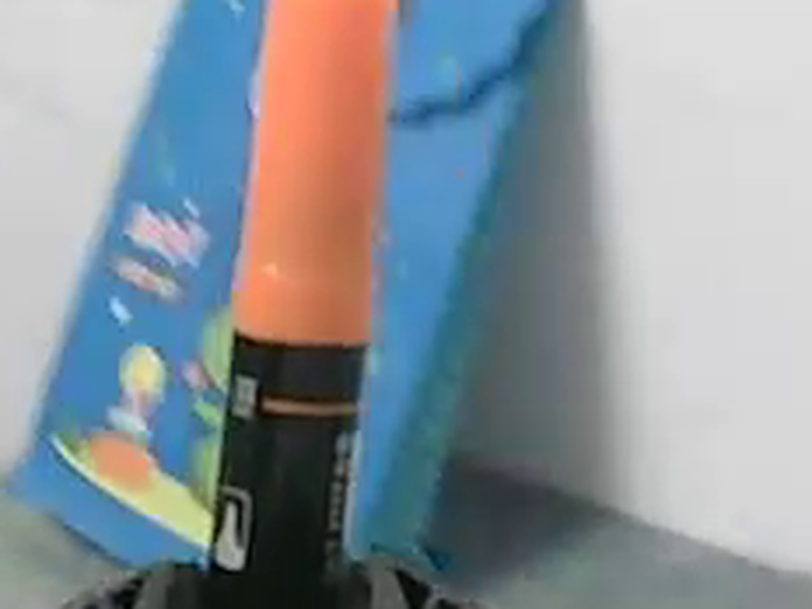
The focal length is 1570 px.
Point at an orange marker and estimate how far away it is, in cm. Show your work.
Position in the image: (306, 190)
Opposite edges: (211, 544), (343, 558)
Span in pixels = sqrt((343 - 211)**2 + (558 - 544)**2) = 133 px
Real span ~ 1.1 cm
Depth = focal length * real span / span in pixels = 1570 * 1.1 / 133 = 13.0 cm
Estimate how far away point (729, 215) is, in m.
0.532
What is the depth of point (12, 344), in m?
0.922
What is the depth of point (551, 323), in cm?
60.4
